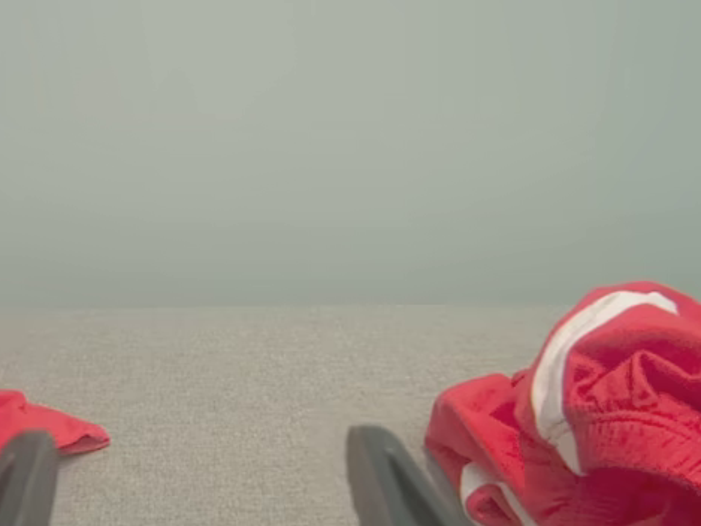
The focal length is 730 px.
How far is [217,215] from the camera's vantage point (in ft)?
2.544

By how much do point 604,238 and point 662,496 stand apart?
2.254 feet

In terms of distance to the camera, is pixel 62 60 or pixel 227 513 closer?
pixel 227 513

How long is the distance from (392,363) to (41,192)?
0.482m

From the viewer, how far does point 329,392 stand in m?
0.371

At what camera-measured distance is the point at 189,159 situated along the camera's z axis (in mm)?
748

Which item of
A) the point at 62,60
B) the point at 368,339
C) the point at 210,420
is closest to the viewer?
the point at 210,420

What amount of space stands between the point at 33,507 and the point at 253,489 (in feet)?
0.705

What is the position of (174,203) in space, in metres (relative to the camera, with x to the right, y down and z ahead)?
(-0.181, -0.062, 0.762)

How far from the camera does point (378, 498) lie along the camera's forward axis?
9.0 cm

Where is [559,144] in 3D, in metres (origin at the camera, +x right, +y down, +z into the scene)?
(0.204, -0.114, 0.816)

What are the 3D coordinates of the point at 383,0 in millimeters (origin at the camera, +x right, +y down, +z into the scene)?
(25, -235, 736)

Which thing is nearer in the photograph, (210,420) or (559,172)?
(210,420)

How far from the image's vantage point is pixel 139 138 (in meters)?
0.733

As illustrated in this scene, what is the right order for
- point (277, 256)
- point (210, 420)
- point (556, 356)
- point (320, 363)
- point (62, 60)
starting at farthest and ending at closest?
point (277, 256)
point (62, 60)
point (320, 363)
point (210, 420)
point (556, 356)

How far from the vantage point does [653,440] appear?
0.204 meters

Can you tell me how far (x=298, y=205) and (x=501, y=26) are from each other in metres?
0.247

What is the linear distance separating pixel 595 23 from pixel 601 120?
0.300ft

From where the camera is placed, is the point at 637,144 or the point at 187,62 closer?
the point at 187,62

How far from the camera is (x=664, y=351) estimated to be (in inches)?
8.80

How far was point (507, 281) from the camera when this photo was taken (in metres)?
0.861

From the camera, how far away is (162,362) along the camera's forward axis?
15.46 inches

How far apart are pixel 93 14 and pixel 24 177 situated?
0.168 m
